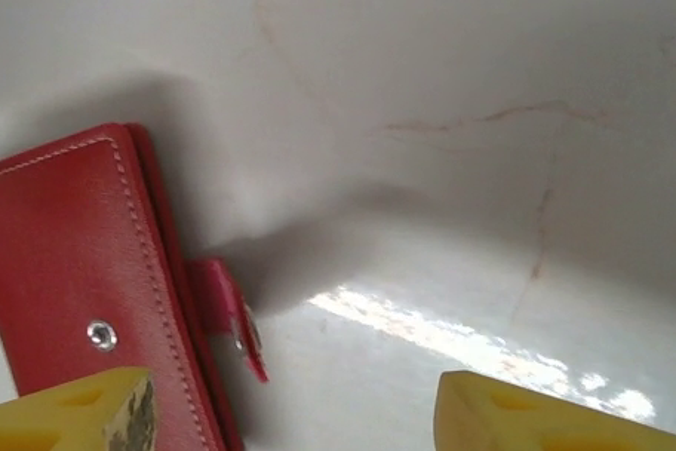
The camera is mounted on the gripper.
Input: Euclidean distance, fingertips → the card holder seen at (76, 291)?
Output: 3 inches.
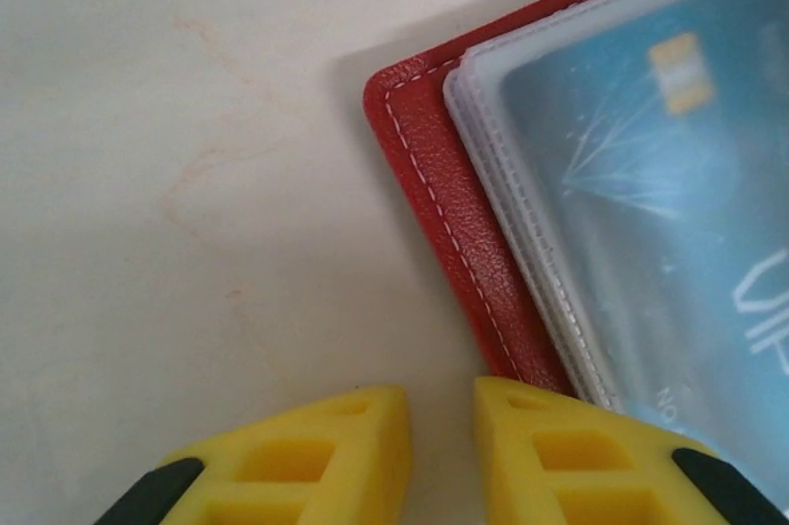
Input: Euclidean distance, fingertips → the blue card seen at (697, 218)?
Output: 2 inches.
